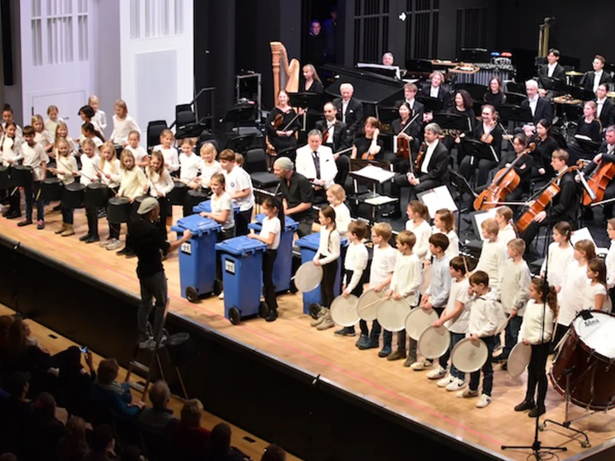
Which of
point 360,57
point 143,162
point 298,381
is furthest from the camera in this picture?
point 360,57

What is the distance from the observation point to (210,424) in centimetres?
1071

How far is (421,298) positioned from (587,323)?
221cm

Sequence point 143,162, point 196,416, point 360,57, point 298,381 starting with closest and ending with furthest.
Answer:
point 196,416 < point 298,381 < point 143,162 < point 360,57

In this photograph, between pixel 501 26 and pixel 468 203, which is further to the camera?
pixel 501 26

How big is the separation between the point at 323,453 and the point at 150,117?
9.00 meters

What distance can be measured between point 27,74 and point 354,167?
530 centimetres

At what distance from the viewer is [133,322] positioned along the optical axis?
1159 cm

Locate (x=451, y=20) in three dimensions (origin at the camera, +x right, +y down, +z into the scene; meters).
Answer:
(2.60, -3.80, 22.50)

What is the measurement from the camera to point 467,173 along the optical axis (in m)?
14.9

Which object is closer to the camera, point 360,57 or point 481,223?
point 481,223

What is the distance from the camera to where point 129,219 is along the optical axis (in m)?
12.8

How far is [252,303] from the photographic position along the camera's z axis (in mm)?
11255

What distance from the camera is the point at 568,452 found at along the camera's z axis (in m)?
8.87

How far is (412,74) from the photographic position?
19189mm

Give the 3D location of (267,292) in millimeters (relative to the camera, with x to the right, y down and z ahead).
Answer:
(-364, 560, 11260)

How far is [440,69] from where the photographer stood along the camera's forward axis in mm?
19477

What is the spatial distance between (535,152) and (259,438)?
218 inches

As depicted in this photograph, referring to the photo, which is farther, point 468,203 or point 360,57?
point 360,57

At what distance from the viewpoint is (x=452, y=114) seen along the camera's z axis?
14764 mm

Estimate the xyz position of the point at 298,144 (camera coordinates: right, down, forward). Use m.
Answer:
(-0.12, -1.07, 15.63)

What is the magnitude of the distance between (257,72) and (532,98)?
5220 millimetres

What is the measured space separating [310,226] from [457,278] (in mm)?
3918
